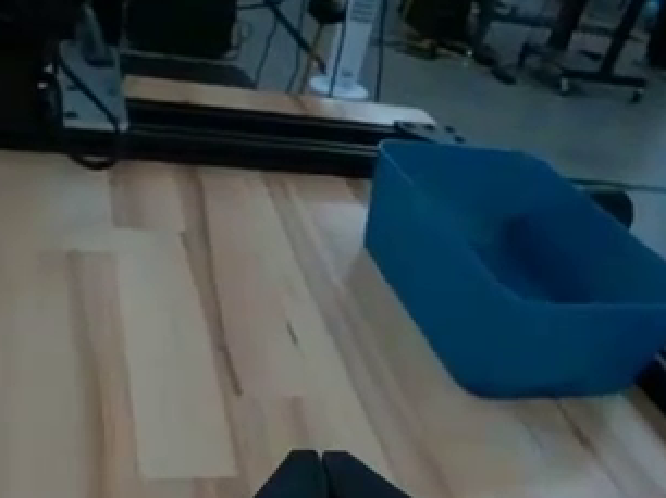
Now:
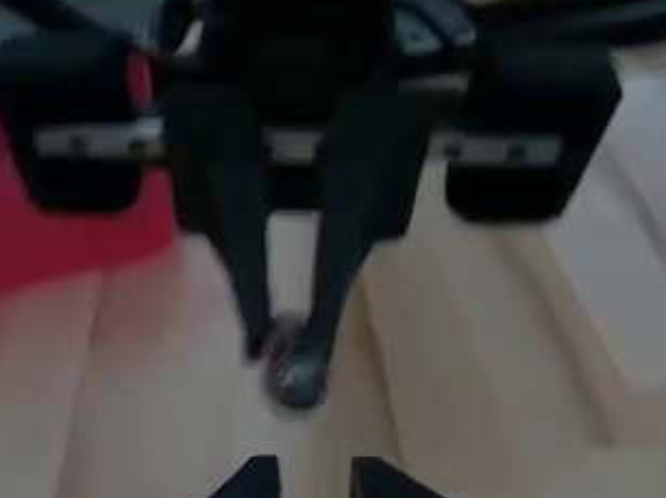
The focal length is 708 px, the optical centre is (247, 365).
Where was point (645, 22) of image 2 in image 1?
[279, 155]
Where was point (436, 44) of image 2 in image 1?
[93, 128]
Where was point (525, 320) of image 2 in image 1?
[72, 401]
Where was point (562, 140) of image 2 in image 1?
moved
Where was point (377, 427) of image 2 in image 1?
out of view
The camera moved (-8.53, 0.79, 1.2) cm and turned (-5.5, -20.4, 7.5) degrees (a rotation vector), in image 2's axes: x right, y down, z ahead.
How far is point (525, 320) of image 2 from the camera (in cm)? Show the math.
In image 1: (72, 401)
Lens distortion: small
Without the rotation = (72, 401) rotated by (5.5, 20.4, -7.5) degrees = (329, 338)
Parallax in x = 329 - 525 = -196 px
Pixels from centre = 329 - 247 = 82 px
Depth = (focal length × move right - pixels from centre × move ahead) / parallax = (708 × (-8.53) - 82 × 1.2) / (-196) = (-6039.24 - 98.4) / (-196) = -6137.64 / (-196) = 31.3 cm
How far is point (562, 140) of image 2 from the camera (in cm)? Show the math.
In image 1: it moved, so can't triangulate
Depth ≈ 21.4 cm
